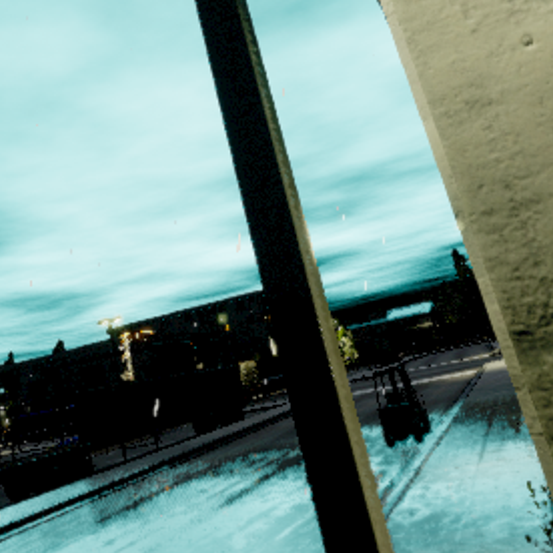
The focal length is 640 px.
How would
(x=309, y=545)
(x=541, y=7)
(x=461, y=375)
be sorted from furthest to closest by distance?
(x=461, y=375) > (x=309, y=545) > (x=541, y=7)

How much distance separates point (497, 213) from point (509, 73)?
0.63 metres

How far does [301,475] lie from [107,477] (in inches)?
388

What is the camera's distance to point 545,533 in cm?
896

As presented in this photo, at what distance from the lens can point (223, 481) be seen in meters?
21.4

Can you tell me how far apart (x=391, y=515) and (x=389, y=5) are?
10589 millimetres

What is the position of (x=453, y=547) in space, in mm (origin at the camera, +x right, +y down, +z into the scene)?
(2256, 3478, 9906)

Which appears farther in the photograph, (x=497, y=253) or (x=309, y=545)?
(x=309, y=545)

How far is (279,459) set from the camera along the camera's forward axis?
2398cm

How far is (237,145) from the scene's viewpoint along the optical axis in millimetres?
2477

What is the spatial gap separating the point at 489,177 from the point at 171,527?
48.5ft

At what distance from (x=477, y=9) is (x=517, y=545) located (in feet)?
27.0

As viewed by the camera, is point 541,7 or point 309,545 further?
point 309,545

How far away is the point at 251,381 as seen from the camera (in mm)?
83345

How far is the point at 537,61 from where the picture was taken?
9.51 feet

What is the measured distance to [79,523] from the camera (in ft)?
61.4

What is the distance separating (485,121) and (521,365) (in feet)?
3.42

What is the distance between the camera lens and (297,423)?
236cm

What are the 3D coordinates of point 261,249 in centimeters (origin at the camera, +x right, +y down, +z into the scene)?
(-7, -12, 243)

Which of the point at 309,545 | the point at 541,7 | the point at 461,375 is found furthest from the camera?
the point at 461,375

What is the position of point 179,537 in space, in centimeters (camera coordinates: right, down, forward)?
(-223, 539, 1477)

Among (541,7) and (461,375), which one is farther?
(461,375)

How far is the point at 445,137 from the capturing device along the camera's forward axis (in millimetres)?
3009
